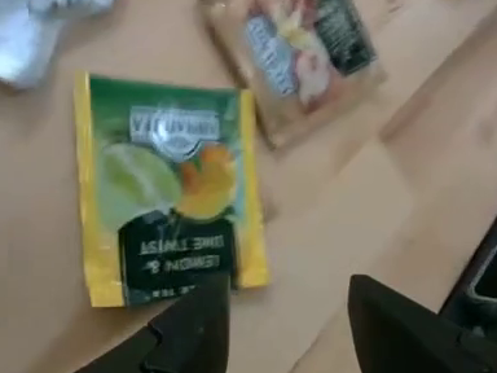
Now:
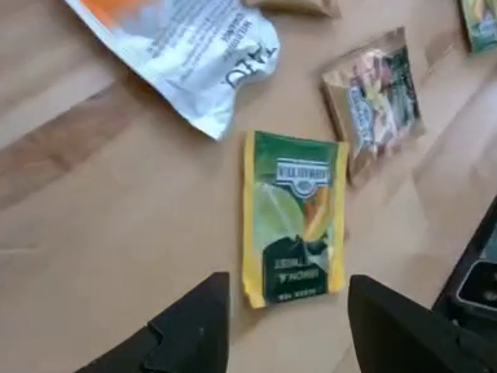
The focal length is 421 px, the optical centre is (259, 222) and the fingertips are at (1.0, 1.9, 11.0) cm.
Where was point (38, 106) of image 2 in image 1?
out of view
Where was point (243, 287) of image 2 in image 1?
[86, 279]
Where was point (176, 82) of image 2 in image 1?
out of view
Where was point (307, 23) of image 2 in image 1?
out of view
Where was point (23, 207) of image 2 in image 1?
out of view
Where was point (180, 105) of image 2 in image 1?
out of view
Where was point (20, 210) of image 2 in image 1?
out of view
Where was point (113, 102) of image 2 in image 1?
out of view
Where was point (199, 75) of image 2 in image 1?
out of view
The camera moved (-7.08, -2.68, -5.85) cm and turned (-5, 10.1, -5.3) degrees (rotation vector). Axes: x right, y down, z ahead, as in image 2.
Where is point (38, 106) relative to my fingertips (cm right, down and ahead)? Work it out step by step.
In image 1: out of view, so can't triangulate
Estimated depth ≈ 12.6 cm
Right of the camera = (x - centre x) · depth / focal length = (38 - 259) · 12.6 / 421 = -6.6 cm
Down from the camera = (y - centre y) · depth / focal length = (106 - 222) · 12.6 / 421 = -3.5 cm
From the fingertips = (right, down, depth) - fingertips = (-6.6, -3.5, 12.6) - (1.0, 1.9, 11.0) = (-7.6, -5.4, 1.6) cm
Between the fingers? no
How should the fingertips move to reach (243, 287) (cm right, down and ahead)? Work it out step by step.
In image 1: (86, 279)
Lens distortion: small
Corrected for the turn = (86, 279) rotated by (5, -10.1, 5.3) degrees = (-10, 224)
Parallax in x = -10 - 243 = -253 px
Pixels from centre = -10 - 259 = -269 px
Depth = (focal length · move right - pixels from centre · move ahead) / parallax = (421 · (-7.08) - (-269) · (-5.85)) / (-253) = (-2980.68 - 1573.65) / (-253) = -4554.33 / (-253) = 18.0 cm
Right of the camera = (x - centre x) · depth / focal length = (243 - 259) · 18.0 / 421 = -0.7 cm
Down from the camera = (y - centre y) · depth / focal length = (287 - 222) · 18.0 / 421 = 2.8 cm
From the fingertips = (right, down, depth) - fingertips = (-0.7, 2.8, 18.0) - (1.0, 1.9, 11.0) = (-1.7, 0.9, 7.0) cm
Between the fingers? no
